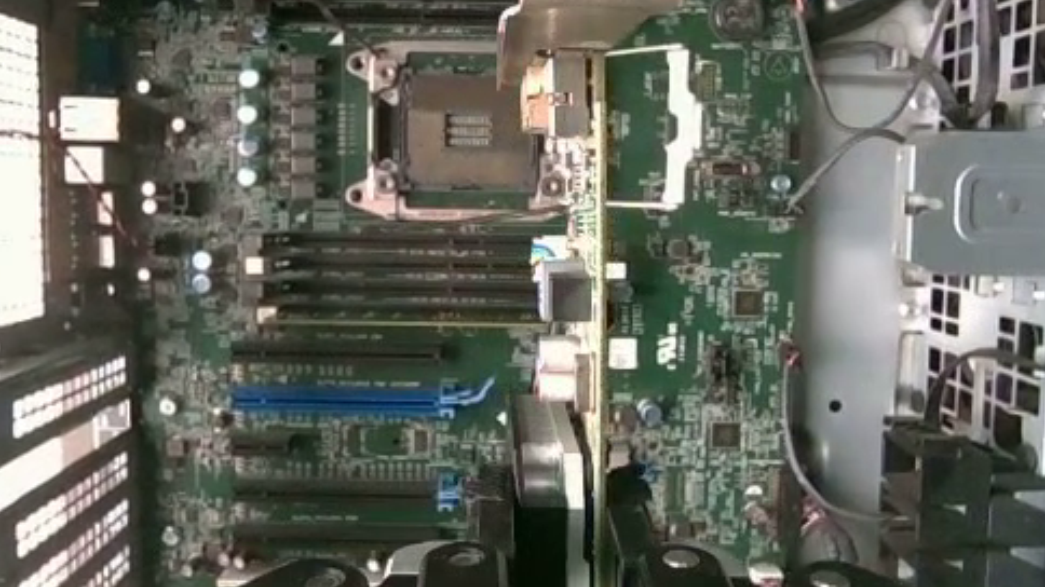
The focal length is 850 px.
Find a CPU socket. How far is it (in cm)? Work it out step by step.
Pixel: (454, 156)
Edges: (455, 42), (455, 219)
Size in pixels = 219 - 42 = 177 px
Real size ≈ 7.5 cm
Depth = focal length * real size / size in pixels = 850 * 7.5 / 177 = 36.0 cm
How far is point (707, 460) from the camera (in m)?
0.37
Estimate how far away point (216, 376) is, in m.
0.37
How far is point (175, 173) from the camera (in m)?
0.36
